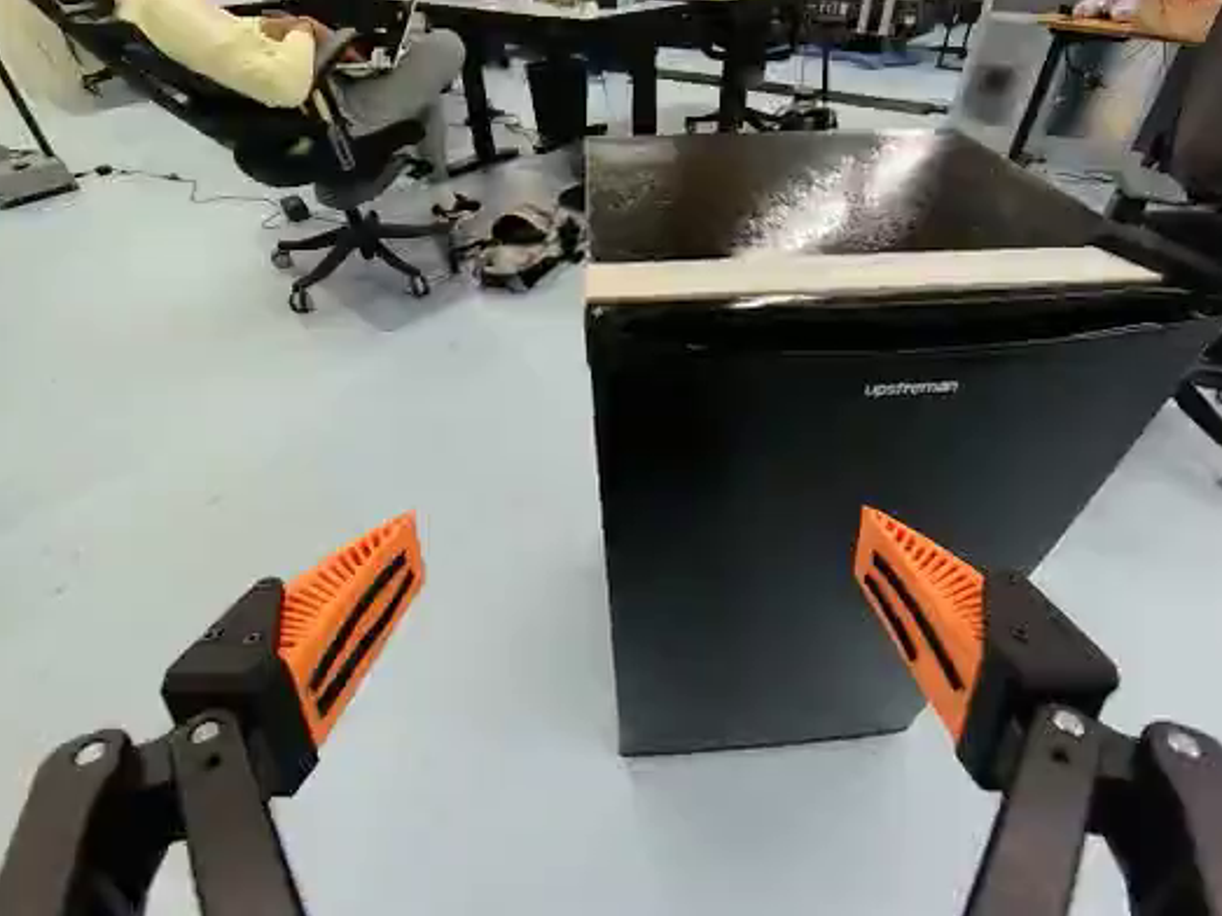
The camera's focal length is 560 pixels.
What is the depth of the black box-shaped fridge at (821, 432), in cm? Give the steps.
Real span ≈ 45.7 cm
Edges: (598, 450), (1159, 407)
Span in the image = √((1159 - 598)² + (450 - 407)²) = 563 px
Depth = focal length · real span / span in the image = 560 · 45.7 / 563 = 45.5 cm
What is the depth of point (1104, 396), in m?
0.435
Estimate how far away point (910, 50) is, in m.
5.655
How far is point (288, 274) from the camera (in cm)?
215.0
